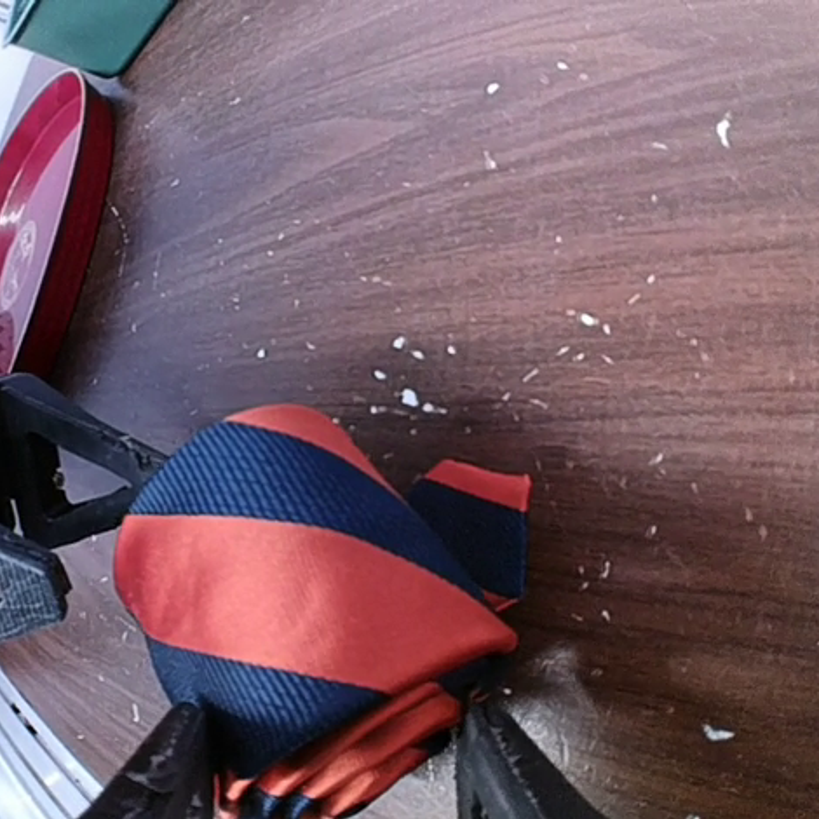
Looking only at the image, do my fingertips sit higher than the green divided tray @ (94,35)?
No.

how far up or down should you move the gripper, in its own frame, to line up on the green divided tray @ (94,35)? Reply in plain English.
The TCP, moving up or down in the tool frame to center on the green divided tray @ (94,35), needs to go 187 mm up.

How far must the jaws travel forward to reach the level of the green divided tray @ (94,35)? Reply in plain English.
The forward offset of the green divided tray @ (94,35) from the gripper's fingertips along the tool axis is 309 mm.

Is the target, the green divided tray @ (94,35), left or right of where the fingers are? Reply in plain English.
The green divided tray @ (94,35) is positioned to the gripper's left.

